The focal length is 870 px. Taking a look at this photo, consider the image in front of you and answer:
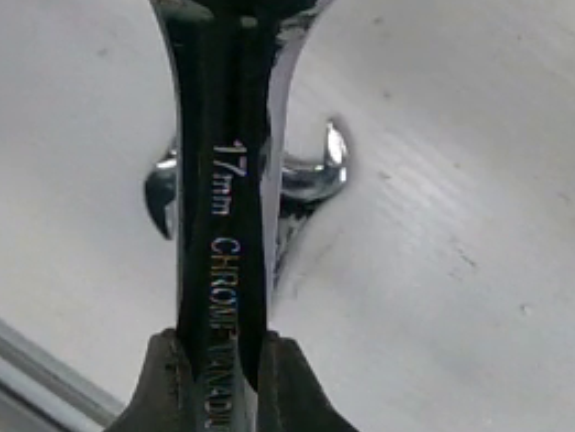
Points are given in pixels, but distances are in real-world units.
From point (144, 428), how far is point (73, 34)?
0.593 ft

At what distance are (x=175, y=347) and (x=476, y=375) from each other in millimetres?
158

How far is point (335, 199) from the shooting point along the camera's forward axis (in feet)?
0.845

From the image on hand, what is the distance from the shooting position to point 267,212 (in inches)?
5.08

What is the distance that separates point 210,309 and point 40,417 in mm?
205

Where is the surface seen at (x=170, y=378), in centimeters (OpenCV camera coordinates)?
(-1.6, 2.2, 11.8)

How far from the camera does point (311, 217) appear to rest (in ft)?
0.856

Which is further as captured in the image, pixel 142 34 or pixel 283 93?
pixel 142 34

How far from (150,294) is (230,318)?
0.149 metres

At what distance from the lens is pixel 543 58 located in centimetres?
23.1

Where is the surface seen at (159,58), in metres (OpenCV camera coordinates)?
(-0.038, -0.046, 0.252)

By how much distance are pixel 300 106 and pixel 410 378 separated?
9.2 centimetres

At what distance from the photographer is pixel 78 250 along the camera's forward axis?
28.1cm

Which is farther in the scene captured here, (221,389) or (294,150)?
(294,150)

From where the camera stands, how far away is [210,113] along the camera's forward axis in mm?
116

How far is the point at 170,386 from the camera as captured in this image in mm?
115

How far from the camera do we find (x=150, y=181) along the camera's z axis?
264 mm

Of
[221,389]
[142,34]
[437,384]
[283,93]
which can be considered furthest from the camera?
[437,384]

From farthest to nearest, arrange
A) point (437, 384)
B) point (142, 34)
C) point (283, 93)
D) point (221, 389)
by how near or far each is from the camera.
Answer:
point (437, 384)
point (142, 34)
point (221, 389)
point (283, 93)

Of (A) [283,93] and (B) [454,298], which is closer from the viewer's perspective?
(A) [283,93]

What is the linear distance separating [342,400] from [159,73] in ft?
0.390

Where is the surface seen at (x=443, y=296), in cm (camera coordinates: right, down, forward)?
(4.6, 2.4, 26.2)

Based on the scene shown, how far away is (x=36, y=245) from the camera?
28.4cm
